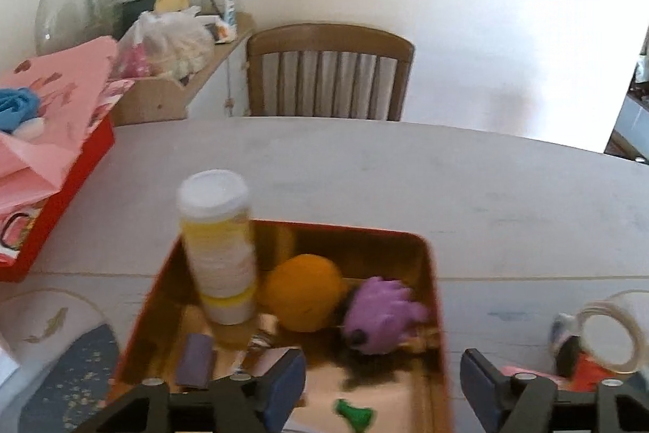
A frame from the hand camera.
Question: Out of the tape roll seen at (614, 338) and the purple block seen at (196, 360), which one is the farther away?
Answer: The tape roll, it's more distant.

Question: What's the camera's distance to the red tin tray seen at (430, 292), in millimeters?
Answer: 260 mm or so.

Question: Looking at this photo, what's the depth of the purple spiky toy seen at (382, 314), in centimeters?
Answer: Close to 24.7 cm.

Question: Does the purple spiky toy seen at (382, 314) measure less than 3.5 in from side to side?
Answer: yes

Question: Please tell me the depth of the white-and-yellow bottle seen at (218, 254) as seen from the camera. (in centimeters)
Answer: 22.6 cm from the camera.

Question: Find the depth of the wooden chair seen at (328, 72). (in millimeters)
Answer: I'd estimate 1021 mm.

